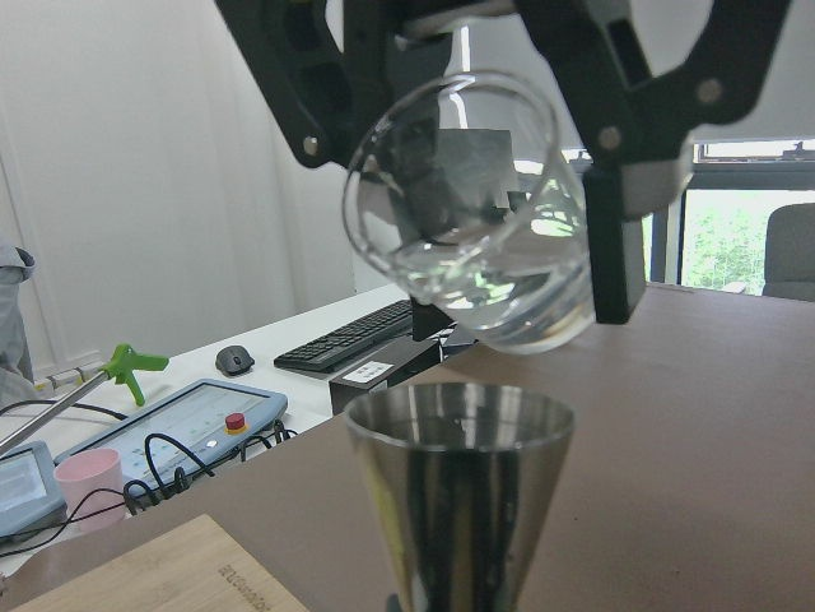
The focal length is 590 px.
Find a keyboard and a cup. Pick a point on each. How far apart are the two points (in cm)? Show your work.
Keyboard: at (324, 353), depth ~ 120.3 cm
Cup: at (465, 203), depth ~ 18.7 cm
Gap in the image plane ~ 22.6 cm
Depth gap = 120.3 - 18.7 = 101.6 cm
Distance = sqrt(gap in the image plane**2 + depth gap**2) = sqrt(22.6**2 + 101.6**2) = 104.1 cm
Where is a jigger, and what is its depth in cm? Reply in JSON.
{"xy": [462, 459], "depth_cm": 11.3}
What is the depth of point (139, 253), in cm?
247.2
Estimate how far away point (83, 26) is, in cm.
219.2
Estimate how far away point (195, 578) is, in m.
0.48
